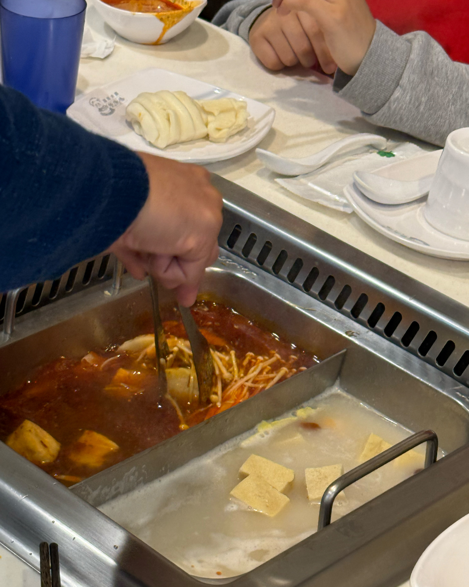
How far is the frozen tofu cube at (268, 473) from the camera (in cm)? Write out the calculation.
Opposite edges: (245, 461), (291, 482)
Actual size parallel to the image plane ≈ 3.9 cm
Size in pixels = √((291 - 245)² + (482 - 461)²) = 51 px
Focal length ≈ 1500 px
Depth = focal length × actual size / size in pixels = 1500 × 3.9 / 51 = 114.7 cm
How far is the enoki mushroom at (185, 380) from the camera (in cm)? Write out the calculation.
Opposite edges: (118, 347), (303, 368)
Actual size parallel to the image plane ≈ 15.6 cm
Size in pixels = √((303 - 118)² + (368 - 347)²) = 186 px
Depth = focal length × actual size / size in pixels = 1500 × 15.6 / 186 = 125.8 cm
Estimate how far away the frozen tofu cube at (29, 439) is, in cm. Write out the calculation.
Opposite edges: (14, 430), (55, 459)
Actual size parallel to the image plane ≈ 3.9 cm
Size in pixels = √((55 - 14)² + (459 - 430)²) = 50 px
Depth = focal length × actual size / size in pixels = 1500 × 3.9 / 50 = 117.0 cm
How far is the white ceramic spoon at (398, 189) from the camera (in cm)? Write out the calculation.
Opposite edges: (353, 178), (432, 181)
Actual size parallel to the image plane ≈ 6.9 cm
Size in pixels = √((432 - 353)² + (181 - 178)²) = 79 px
Depth = focal length × actual size / size in pixels = 1500 × 6.9 / 79 = 131.0 cm
